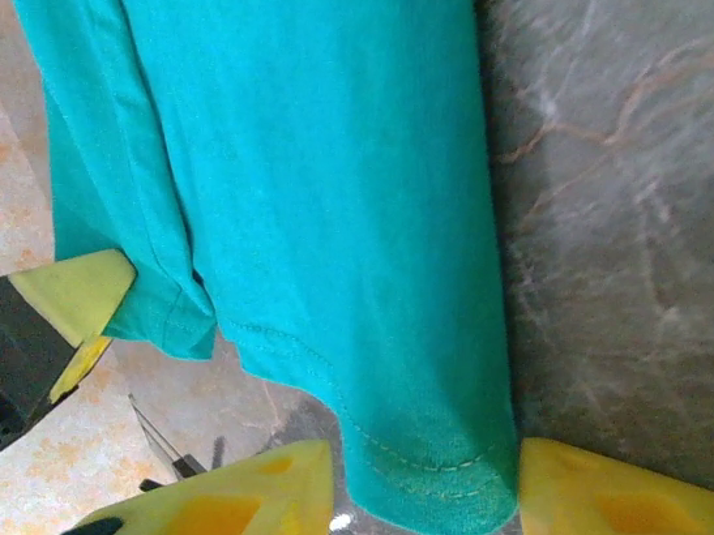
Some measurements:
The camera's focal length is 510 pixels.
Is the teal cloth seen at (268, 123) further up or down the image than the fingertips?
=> Up.
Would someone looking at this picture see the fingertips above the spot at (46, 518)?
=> Yes.
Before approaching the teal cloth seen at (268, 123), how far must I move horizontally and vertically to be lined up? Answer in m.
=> Left: 0.033 metres; up: 0.053 metres.
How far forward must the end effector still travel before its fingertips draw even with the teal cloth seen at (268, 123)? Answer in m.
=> About 0.042 metres.
